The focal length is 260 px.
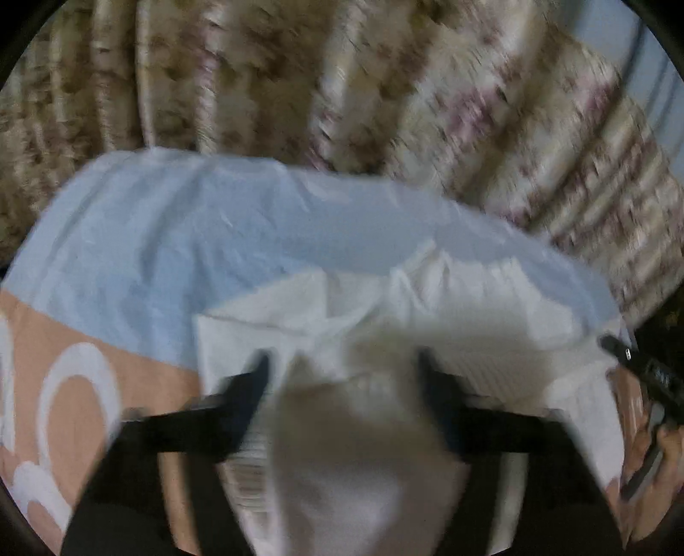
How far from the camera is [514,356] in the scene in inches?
7.72

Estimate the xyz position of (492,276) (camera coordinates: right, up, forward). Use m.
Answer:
(0.161, 0.004, 0.248)

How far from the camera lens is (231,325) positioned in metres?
0.15

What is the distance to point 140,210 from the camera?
7.39 inches

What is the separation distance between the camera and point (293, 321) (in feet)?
0.54

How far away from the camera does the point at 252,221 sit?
0.22m

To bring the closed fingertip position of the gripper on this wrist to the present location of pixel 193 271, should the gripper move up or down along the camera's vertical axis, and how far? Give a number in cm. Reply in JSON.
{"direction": "up", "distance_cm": 4.1}

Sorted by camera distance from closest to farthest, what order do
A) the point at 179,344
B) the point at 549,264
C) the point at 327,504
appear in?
the point at 327,504
the point at 179,344
the point at 549,264

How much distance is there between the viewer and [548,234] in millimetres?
504

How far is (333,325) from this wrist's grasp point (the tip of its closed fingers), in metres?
0.04

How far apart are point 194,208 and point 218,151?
0.26 metres

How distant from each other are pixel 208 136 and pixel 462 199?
0.59 m

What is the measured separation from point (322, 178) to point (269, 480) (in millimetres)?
275

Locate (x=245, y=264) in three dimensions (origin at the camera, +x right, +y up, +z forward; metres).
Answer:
(-0.074, 0.012, 0.193)

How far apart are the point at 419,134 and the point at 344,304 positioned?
42.6 cm

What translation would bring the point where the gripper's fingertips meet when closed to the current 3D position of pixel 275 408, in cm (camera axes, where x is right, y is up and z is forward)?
(-3.8, -3.9, 0.4)

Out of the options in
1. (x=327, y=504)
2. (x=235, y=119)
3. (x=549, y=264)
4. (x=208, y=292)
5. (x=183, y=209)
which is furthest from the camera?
(x=235, y=119)

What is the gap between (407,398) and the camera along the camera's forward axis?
0.513 ft

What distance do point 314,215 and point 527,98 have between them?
516 millimetres

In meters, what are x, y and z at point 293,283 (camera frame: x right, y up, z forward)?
(-0.033, -0.002, 0.177)

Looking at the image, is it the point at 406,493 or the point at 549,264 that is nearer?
the point at 406,493

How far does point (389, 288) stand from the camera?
0.20 m

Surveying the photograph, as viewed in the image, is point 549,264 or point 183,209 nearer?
point 183,209

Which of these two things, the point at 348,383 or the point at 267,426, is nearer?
the point at 267,426

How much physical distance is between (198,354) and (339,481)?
11.6 centimetres

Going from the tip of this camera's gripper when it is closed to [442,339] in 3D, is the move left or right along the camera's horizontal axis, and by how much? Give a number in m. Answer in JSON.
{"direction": "right", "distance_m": 0.078}

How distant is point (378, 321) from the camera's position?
0.18 meters
